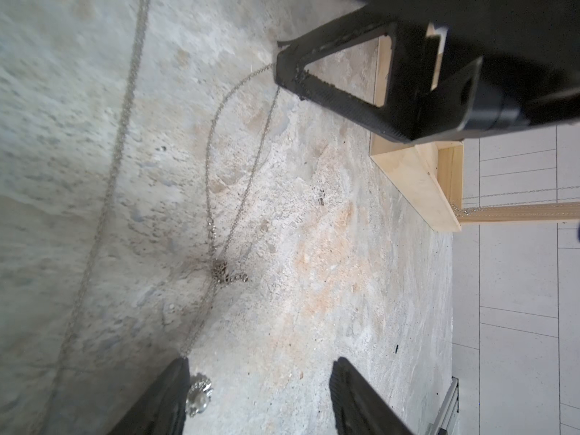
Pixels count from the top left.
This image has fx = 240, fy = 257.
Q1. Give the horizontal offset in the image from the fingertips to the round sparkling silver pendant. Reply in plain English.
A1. Roughly 0.026 meters to the left for the round sparkling silver pendant.

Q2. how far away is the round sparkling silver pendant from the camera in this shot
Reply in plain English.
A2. It's 0.103 meters away.

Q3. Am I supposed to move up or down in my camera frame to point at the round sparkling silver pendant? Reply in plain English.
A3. Down in the wrist-cam view.

